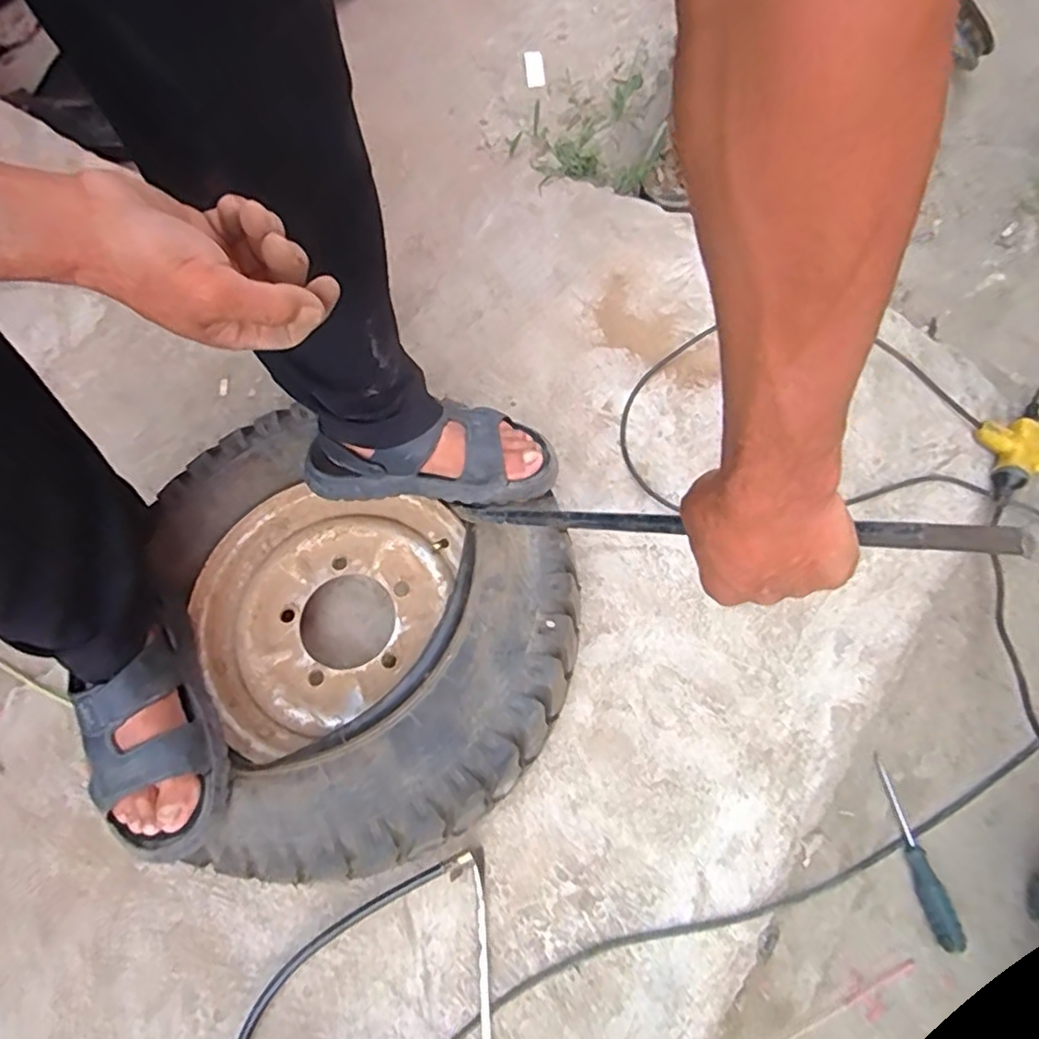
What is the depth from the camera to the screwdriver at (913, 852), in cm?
70.5
